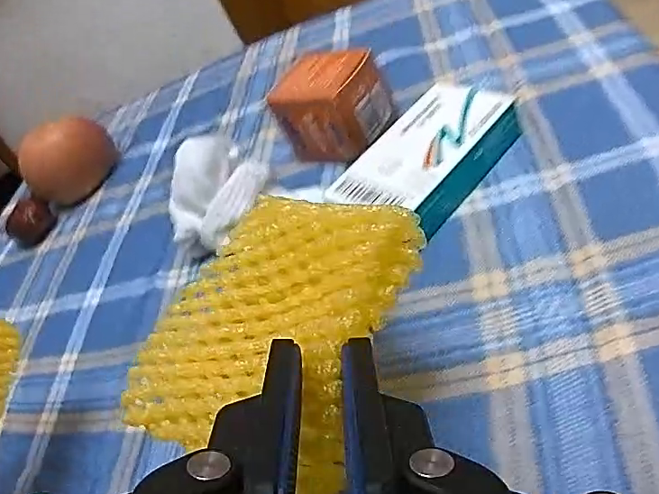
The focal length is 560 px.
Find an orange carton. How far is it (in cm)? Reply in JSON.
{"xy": [329, 102], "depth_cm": 26.3}
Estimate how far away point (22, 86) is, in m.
1.778
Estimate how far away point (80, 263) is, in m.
0.342
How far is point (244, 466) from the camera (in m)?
0.081
